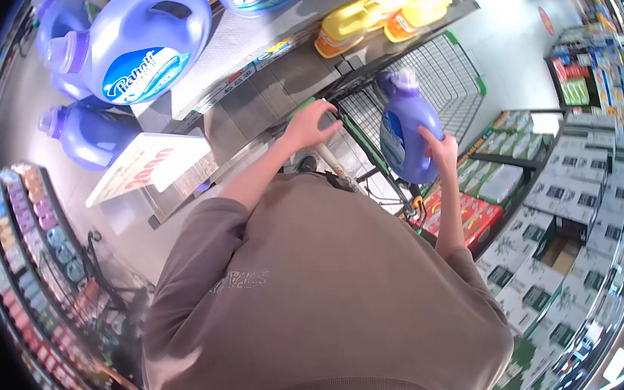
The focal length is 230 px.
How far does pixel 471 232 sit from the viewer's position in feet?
3.14

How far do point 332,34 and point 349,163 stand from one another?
1.06 m

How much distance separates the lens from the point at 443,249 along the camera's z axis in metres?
0.40

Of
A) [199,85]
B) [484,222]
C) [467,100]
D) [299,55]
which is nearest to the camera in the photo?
[199,85]

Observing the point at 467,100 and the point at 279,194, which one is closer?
the point at 279,194

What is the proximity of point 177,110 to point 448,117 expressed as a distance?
1.07 meters

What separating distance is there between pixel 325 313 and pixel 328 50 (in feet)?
1.95

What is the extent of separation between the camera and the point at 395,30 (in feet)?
1.68

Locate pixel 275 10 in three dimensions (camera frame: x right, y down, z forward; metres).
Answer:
(-0.079, -0.357, 0.342)

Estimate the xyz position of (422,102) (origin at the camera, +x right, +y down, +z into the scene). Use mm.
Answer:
(253, -211, 461)

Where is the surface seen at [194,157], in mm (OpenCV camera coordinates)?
(-332, -100, 586)

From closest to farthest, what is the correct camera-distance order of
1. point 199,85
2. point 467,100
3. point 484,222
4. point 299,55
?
point 199,85 → point 299,55 → point 467,100 → point 484,222

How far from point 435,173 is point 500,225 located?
752 mm

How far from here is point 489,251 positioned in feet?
2.60

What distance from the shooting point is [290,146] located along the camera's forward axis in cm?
46.5

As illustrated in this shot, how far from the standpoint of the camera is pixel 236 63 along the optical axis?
1.271ft

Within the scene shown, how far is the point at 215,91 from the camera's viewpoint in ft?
1.63

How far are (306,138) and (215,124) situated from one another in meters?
0.29

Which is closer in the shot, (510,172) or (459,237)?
(459,237)

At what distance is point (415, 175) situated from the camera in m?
0.56

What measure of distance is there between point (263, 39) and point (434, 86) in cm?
98.3

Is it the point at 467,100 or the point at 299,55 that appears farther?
the point at 467,100

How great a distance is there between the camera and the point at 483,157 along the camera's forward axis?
1.30 metres
